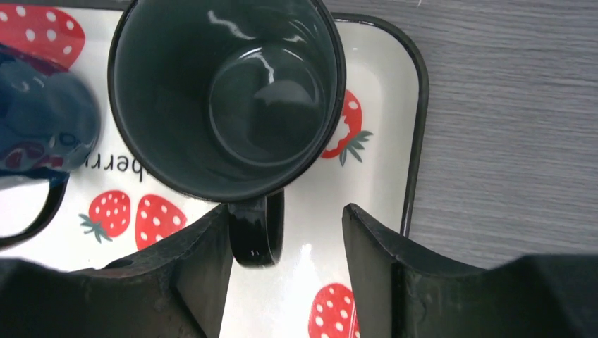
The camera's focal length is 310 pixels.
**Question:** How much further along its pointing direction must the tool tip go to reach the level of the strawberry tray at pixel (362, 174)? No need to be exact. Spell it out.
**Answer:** four centimetres

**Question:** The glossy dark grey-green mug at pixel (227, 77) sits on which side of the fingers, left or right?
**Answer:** left

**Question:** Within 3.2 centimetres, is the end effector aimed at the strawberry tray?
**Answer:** no

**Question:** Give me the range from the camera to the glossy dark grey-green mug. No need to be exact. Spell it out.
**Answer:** seventeen centimetres

